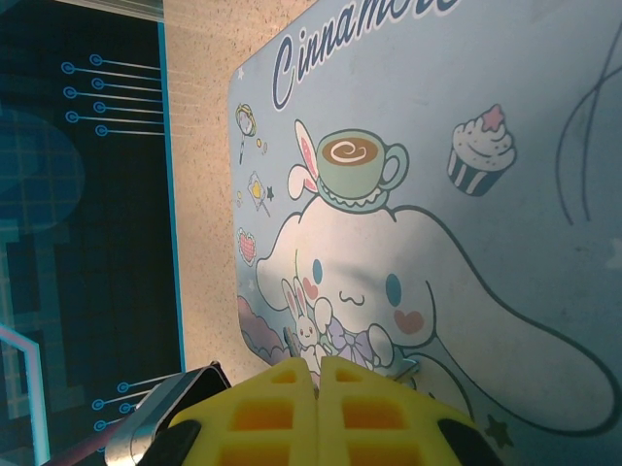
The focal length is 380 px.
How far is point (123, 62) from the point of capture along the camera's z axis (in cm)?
62.1

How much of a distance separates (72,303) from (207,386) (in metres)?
0.56

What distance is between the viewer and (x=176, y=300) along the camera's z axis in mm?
684

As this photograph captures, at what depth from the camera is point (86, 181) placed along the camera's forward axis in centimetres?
60.2

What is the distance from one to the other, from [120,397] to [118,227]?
0.29 m

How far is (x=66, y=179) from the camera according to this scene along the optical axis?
0.59 m

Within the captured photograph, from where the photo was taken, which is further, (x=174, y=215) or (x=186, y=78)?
(x=174, y=215)

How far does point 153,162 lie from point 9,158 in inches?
7.78

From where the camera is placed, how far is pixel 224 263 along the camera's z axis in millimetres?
419

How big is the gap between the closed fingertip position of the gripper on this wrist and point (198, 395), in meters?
0.07

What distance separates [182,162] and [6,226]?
27.8 cm

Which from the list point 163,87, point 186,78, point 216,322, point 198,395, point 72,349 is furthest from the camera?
point 163,87

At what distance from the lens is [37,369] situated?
57.8 centimetres

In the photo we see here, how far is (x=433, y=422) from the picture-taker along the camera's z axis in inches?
2.43

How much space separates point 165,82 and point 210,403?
27.06 inches

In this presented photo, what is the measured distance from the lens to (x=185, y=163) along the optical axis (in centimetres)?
53.1

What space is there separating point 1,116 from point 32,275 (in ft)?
0.77

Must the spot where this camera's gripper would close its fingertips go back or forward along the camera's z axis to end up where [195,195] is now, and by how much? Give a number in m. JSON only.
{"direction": "forward", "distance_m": 0.403}

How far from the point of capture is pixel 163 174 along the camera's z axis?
66.4 cm

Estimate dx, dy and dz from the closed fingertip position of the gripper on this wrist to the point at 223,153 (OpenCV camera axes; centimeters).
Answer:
(-9.5, -12.2, 30.7)

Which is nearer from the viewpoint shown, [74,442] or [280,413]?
[280,413]

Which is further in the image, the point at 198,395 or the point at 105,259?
the point at 105,259

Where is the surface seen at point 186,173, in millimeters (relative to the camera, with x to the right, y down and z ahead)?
(-176, -89, 530)

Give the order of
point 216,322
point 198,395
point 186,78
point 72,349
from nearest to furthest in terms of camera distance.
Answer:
point 198,395, point 216,322, point 186,78, point 72,349

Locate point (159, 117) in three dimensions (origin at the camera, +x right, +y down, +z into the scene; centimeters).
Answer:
(-26.4, -20.6, 65.5)

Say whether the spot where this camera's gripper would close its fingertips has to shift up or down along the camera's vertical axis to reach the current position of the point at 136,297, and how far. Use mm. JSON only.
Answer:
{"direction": "down", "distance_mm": 69}

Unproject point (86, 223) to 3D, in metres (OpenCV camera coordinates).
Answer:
(-0.362, -0.021, 0.604)
